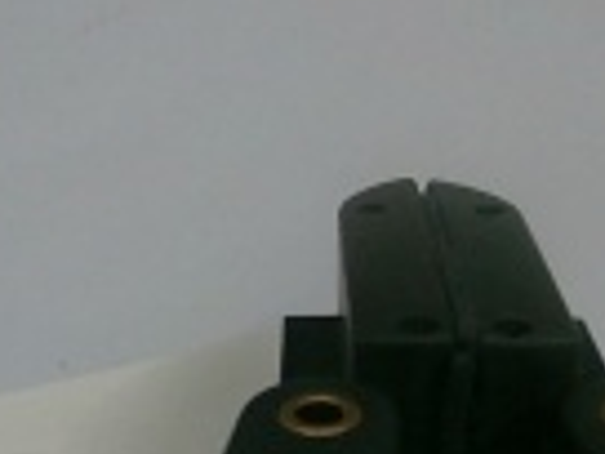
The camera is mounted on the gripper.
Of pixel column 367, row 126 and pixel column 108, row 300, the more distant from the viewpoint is pixel column 367, row 126.
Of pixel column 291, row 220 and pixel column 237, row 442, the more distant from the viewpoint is pixel column 291, row 220.
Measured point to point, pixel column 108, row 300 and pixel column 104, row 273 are 0.6 centimeters apart.
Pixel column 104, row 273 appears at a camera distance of 16.6 centimeters.
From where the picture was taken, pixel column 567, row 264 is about 17.3 centimeters away.
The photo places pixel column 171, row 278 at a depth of 16.6 centimeters.
